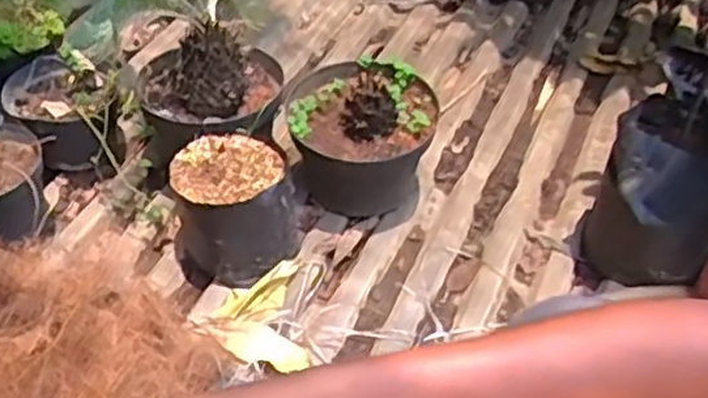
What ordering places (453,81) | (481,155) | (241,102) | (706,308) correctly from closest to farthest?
(706,308) → (241,102) → (481,155) → (453,81)

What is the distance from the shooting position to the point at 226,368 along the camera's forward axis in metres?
0.961

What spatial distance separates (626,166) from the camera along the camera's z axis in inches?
39.00

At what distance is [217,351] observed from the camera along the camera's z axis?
981 mm

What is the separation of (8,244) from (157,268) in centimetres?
20.1

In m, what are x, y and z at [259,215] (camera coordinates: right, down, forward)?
(-0.118, 0.021, 0.995)

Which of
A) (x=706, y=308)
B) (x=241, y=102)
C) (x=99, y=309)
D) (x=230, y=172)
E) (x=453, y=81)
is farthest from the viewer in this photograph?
(x=453, y=81)

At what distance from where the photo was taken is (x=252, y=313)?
102.5cm

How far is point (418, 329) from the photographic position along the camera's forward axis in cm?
102.5

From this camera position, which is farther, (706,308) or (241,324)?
(241,324)

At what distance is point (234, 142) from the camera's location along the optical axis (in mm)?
1045

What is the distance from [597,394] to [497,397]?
0.161 ft

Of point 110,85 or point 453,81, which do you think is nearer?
point 110,85

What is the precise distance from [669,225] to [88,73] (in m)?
0.839

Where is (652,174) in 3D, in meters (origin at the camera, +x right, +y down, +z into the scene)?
(0.354, -0.029, 0.978)

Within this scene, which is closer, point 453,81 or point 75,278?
point 75,278

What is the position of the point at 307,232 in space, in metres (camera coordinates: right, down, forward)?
(-0.066, 0.048, 1.137)

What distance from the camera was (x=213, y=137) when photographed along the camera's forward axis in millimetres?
1046

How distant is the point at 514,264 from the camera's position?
3.712 feet

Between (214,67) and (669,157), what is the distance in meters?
0.589

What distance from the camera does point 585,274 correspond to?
1096mm

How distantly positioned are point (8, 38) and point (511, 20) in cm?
92.5

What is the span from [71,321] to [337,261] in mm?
369
